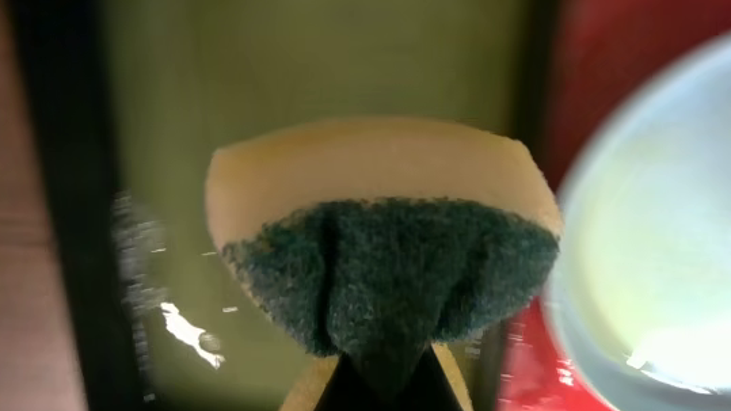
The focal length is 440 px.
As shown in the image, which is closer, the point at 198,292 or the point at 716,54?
the point at 716,54

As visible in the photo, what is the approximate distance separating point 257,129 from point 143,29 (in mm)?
62

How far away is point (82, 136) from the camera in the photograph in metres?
0.20

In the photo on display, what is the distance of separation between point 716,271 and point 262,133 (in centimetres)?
20.8

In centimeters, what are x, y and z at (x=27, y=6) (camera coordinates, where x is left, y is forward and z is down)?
(12.4, 16.8, -7.4)

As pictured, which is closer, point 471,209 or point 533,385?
point 471,209

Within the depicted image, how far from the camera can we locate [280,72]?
18.4 centimetres

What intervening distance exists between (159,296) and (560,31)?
22.3 cm

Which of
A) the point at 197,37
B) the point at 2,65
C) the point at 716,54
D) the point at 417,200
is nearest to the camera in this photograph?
the point at 417,200

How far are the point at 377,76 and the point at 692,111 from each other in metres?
0.12

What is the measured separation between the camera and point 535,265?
2.90 inches

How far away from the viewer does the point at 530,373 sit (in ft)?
0.70

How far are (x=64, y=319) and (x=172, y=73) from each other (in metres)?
0.16

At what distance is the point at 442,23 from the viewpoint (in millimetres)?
167

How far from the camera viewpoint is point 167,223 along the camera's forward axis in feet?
0.71

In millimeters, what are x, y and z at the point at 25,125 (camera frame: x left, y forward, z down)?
(161, 216, -38)

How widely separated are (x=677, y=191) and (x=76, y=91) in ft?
0.83

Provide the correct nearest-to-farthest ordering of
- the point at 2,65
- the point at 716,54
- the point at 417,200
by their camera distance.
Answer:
the point at 417,200 < the point at 716,54 < the point at 2,65

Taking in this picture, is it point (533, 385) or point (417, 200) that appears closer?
point (417, 200)

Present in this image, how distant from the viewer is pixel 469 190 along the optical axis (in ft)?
0.22

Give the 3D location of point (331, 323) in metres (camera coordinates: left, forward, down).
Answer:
(0.005, 0.074, 0.019)

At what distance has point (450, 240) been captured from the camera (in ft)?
0.22

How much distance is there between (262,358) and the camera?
23.5 cm
